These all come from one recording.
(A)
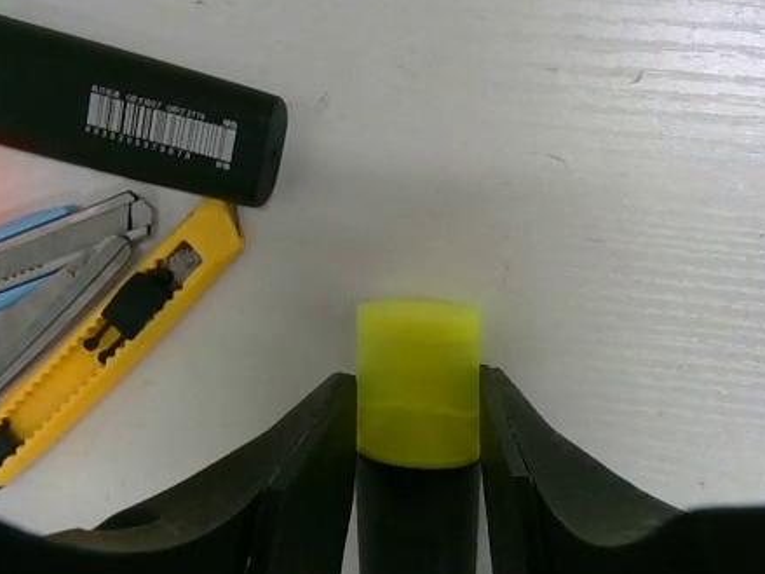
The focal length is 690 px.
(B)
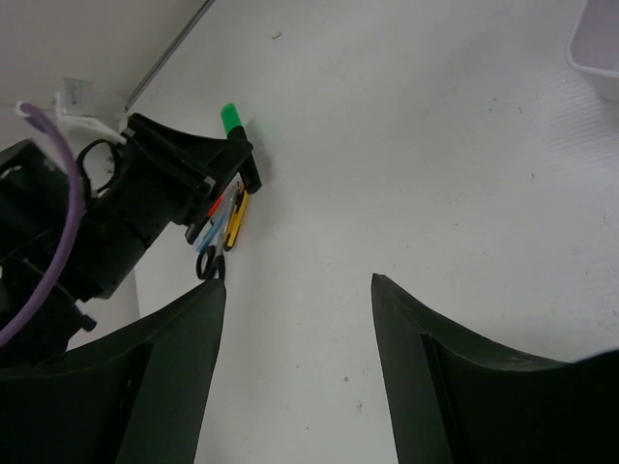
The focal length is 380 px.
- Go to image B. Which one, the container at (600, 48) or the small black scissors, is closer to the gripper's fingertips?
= container
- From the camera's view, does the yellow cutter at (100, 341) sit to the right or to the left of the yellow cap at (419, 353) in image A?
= left
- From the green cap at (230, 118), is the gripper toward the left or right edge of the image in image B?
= right
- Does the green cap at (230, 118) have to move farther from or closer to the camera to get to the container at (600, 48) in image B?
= closer
